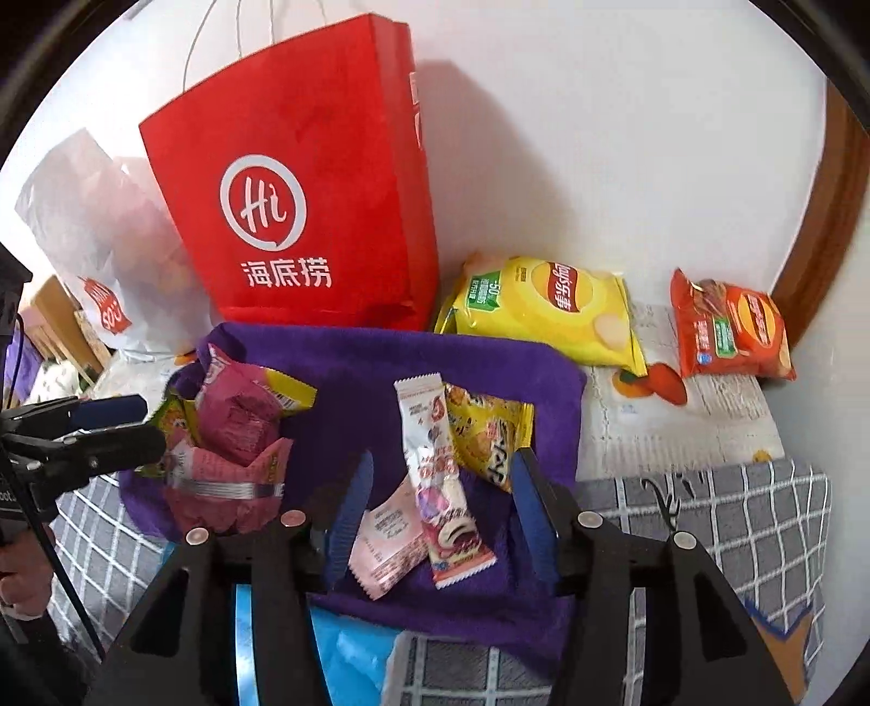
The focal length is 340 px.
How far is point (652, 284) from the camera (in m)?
0.323
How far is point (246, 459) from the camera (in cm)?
20.2
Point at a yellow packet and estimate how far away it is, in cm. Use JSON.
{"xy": [490, 427], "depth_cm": 20.0}
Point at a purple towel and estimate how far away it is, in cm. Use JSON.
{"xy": [503, 606], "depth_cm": 14.9}
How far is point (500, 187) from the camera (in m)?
0.279
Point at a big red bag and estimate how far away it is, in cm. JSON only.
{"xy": [288, 165], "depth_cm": 17.6}
